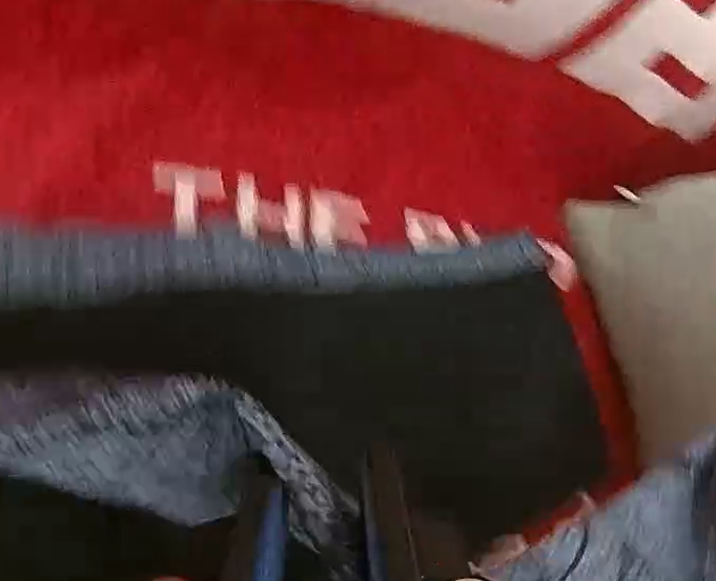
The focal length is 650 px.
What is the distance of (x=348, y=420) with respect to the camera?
231 millimetres

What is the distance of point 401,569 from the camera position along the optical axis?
0.084m

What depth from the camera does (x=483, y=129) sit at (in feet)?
1.012

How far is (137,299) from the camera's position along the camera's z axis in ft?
0.662

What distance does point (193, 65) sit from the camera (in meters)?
0.233

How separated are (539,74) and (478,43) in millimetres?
45

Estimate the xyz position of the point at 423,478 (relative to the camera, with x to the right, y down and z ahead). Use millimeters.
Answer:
(25, 71, 239)

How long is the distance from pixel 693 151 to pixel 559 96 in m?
0.134

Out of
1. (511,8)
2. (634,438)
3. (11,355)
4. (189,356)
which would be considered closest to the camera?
(11,355)

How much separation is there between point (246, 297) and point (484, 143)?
0.506 feet

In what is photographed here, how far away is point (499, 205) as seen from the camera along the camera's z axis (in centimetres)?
32.4

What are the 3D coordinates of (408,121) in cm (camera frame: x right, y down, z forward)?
(2.3, -7.7, 28.8)

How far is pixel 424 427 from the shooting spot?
24.9 centimetres

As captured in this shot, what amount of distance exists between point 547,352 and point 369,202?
11.3 cm

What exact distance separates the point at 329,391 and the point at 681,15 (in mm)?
236

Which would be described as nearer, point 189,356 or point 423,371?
point 189,356

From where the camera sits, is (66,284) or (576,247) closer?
(66,284)

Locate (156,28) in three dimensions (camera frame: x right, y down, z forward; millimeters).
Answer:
(-72, -95, 214)

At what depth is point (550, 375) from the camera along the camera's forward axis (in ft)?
0.981

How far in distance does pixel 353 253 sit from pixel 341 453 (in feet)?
0.262

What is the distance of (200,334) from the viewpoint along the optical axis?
21.0 centimetres

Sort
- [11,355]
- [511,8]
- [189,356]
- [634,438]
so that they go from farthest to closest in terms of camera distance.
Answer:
[634,438] → [511,8] → [189,356] → [11,355]

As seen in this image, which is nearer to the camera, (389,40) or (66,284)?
(66,284)
